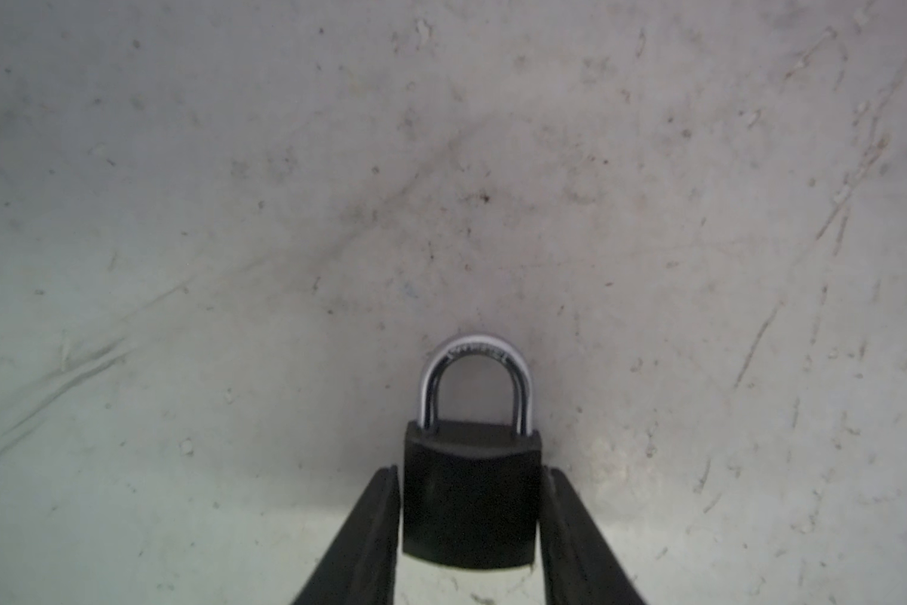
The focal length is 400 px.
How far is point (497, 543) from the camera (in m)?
0.090
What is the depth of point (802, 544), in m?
0.104
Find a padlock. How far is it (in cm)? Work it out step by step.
Position in the image: (471, 470)
Endpoints: (405, 449), (541, 453)
Span in the image = √((541 - 405)² + (453 - 449)²) = 136 px
Real span ≈ 3.1 cm
Distance from the camera = focal length × real span / span in the image = 400 × 3.1 / 136 = 9.1 cm
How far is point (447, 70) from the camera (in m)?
0.090
